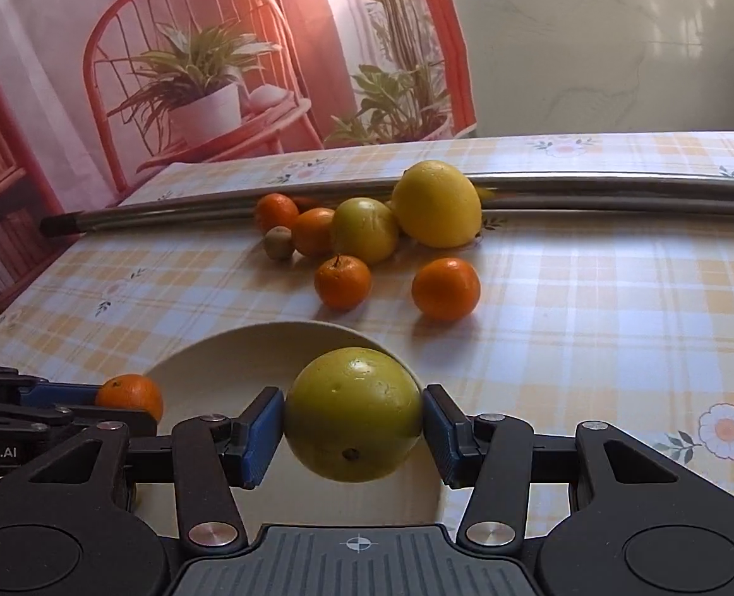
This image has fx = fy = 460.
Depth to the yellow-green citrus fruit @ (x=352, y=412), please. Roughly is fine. 124 millimeters from the camera.
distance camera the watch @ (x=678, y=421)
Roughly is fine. I can't answer that: there isn't a watch in the photo.
